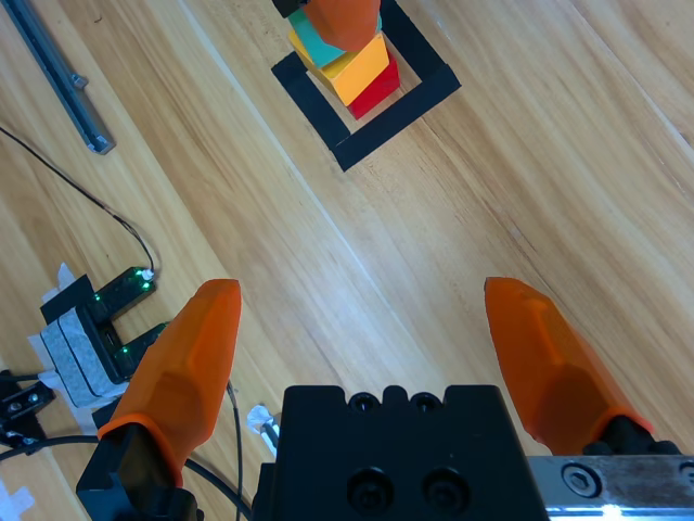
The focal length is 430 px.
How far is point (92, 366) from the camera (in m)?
0.333
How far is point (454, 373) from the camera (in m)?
0.296
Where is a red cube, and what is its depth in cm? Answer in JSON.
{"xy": [386, 81], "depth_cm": 28.4}
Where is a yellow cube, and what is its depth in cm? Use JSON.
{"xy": [352, 71], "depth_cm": 24.1}
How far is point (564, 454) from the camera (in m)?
0.103
